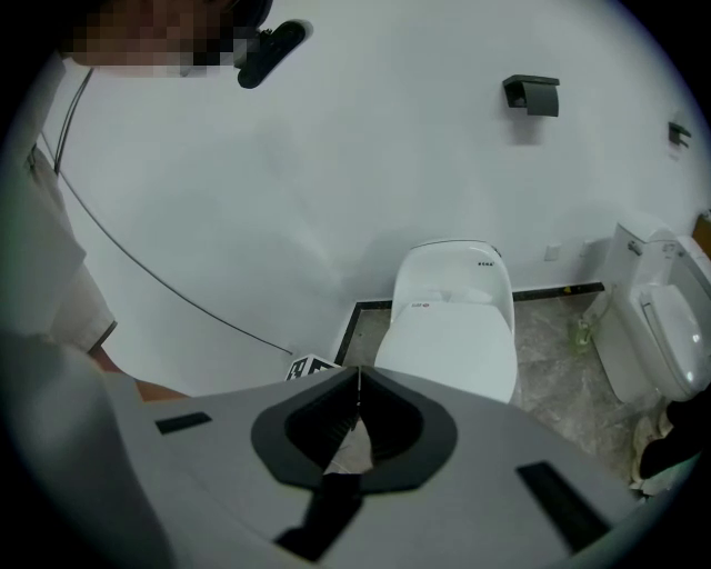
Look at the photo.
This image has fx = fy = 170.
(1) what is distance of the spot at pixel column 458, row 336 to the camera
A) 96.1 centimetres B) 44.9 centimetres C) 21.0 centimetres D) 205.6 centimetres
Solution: B
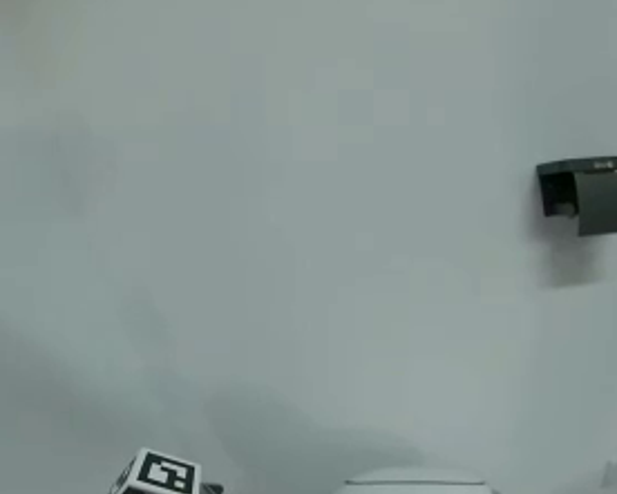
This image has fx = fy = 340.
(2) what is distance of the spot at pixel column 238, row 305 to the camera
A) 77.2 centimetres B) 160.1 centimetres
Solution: A
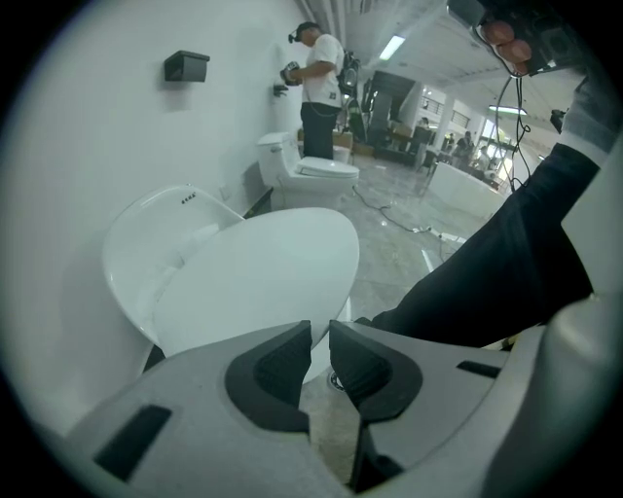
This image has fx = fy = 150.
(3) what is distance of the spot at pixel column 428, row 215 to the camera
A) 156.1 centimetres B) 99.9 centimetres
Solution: A
